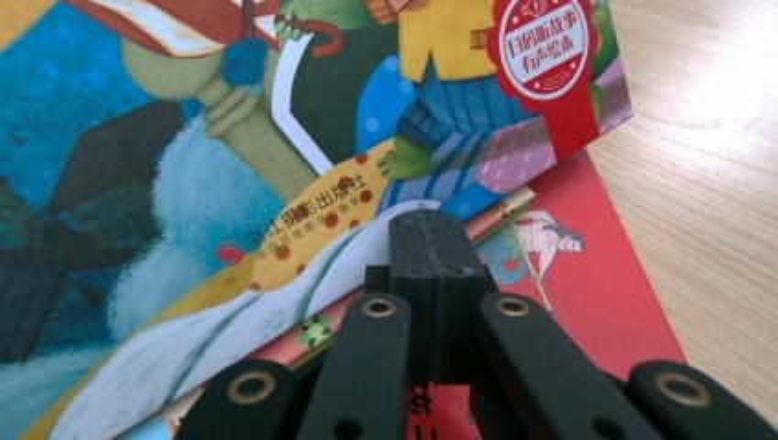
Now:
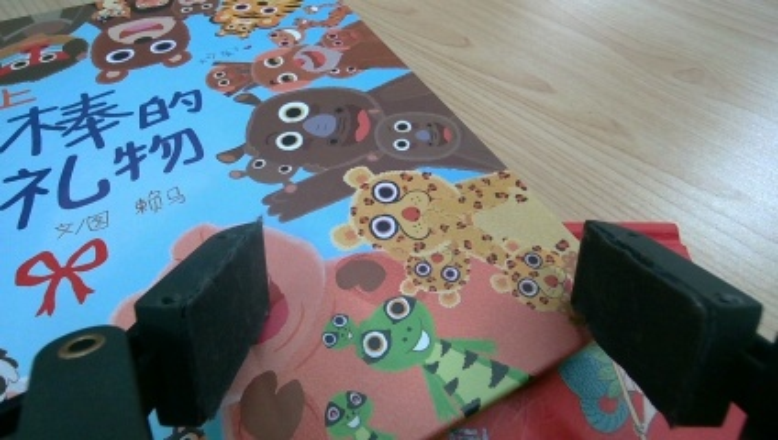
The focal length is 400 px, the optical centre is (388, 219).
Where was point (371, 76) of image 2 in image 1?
hidden
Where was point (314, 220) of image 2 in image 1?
hidden
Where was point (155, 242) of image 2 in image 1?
hidden
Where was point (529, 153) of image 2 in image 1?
hidden
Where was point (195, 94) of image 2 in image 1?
hidden
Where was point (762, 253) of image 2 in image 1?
[650, 132]
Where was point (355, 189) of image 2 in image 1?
hidden
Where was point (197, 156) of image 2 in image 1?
hidden
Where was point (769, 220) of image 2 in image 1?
[658, 104]
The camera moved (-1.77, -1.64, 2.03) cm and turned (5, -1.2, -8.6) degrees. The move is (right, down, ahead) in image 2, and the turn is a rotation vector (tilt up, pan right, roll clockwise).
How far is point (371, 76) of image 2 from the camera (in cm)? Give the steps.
Same point in image 1: hidden, so can't triangulate
Depth ≈ 16.3 cm
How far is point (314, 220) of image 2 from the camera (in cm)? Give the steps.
Same point in image 1: hidden, so can't triangulate
Depth ≈ 11.9 cm
